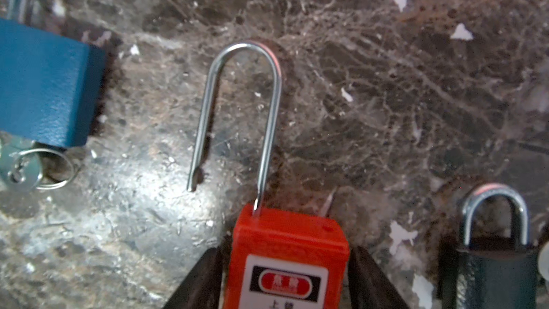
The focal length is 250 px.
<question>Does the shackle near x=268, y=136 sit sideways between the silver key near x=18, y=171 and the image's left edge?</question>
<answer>no</answer>
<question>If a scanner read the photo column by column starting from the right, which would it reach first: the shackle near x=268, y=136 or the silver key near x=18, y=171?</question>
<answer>the shackle</answer>
